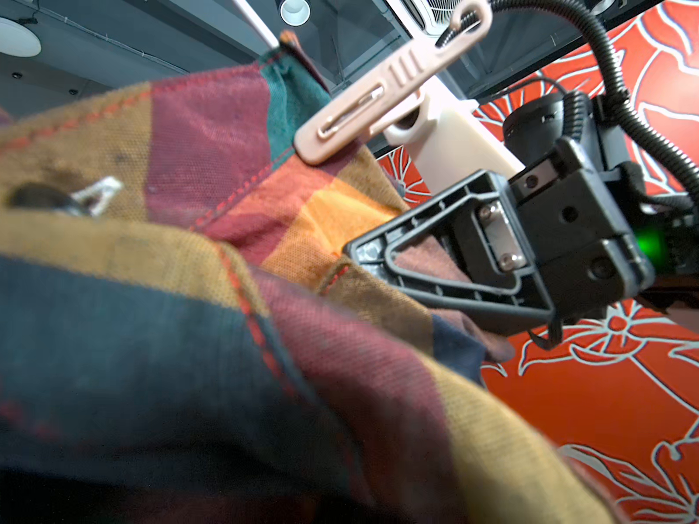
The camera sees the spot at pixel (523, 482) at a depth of 5.5 centimetres.
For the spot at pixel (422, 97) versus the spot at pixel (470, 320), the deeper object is the spot at pixel (422, 97).
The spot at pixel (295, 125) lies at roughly 11.6 centimetres from the camera.
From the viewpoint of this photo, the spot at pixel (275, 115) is 11.0 centimetres away.
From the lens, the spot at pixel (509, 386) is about 61.9 centimetres away.
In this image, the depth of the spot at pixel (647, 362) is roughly 47.6 centimetres.
